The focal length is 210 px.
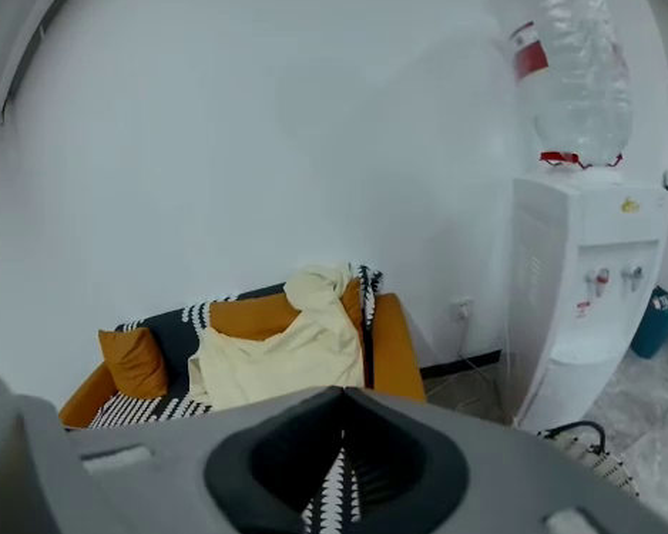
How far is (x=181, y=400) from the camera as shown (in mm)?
669

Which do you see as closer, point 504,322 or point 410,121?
point 410,121

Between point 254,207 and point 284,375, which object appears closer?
point 284,375

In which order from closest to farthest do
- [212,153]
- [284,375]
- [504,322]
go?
[284,375] → [212,153] → [504,322]

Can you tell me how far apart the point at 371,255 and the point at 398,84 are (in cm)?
49.2

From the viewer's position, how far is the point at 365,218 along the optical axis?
620 millimetres

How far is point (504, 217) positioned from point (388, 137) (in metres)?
0.431

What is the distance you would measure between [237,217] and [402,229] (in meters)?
0.519

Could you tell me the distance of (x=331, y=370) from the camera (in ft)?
1.567

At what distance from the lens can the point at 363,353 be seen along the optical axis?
0.521m

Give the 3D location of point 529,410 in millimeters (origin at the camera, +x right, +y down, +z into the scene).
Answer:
(597, 435, 428)

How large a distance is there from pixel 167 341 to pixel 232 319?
0.532m

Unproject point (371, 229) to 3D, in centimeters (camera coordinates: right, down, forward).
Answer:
(11.0, -11.1, 63.2)

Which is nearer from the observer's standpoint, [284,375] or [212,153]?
[284,375]

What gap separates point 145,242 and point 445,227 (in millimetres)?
1123

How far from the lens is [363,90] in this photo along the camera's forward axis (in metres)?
0.478

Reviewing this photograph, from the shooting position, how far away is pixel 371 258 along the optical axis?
668 millimetres

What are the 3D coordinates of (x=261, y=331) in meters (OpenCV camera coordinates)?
(-0.203, 0.176, 0.568)

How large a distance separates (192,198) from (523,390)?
1204mm

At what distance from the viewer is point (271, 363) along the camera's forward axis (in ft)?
1.690

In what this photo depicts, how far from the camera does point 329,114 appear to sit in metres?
0.515

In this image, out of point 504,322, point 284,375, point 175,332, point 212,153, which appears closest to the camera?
point 284,375

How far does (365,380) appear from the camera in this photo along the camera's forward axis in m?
0.488
